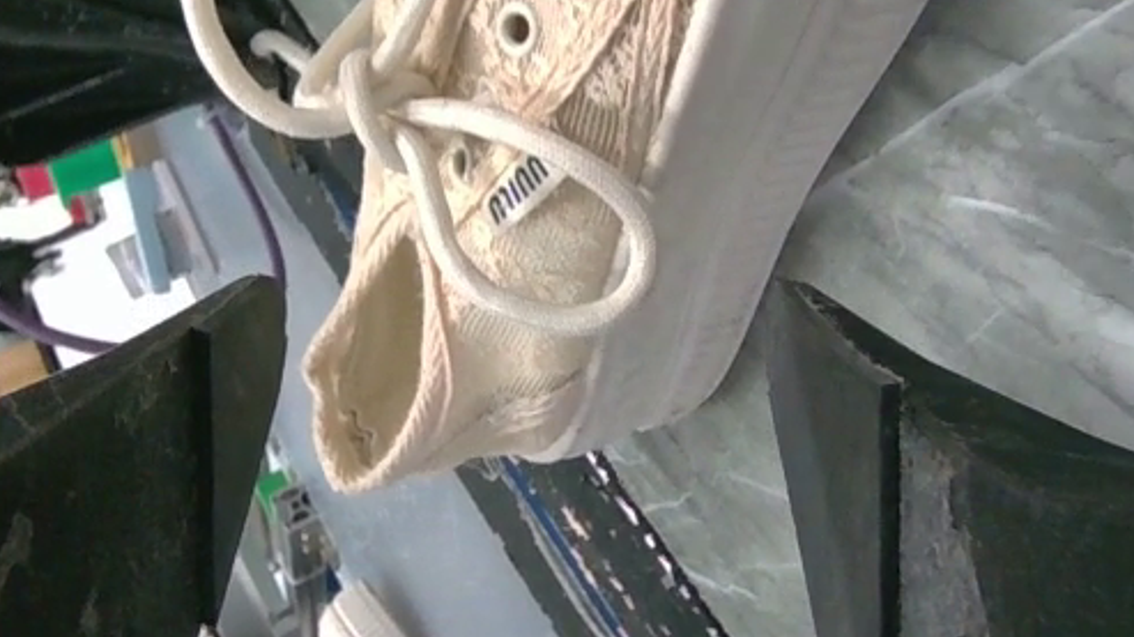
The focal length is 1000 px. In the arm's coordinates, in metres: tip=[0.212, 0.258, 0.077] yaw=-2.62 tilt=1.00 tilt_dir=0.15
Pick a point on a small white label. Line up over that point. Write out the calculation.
Small white label: at (534, 178)
Where the gripper would land: (691, 227)
Offset right in the image ≈ -0.013 m
Offset up in the image ≈ 0.011 m
Image right, in the arm's axes = (cos(yaw), sin(yaw)) = (cos(-2.62), sin(-2.62)) = (-0.867, -0.498)
Image up, in the arm's axes = (-sin(yaw), cos(yaw)) = (0.498, -0.867)
Move = offset right × image right + offset up × image up = -0.013 × (-0.867, -0.498) + 0.011 × (0.498, -0.867) = (0.017, -0.003) m
New position = tip + move = (0.212, 0.258) + (0.017, -0.003) = (0.229, 0.255) m
Length of the move = √(0.017² + (-0.003)²) = 0.017 m
Lined up already (within 0.02 m)? 0.017 < 0.02, so yes
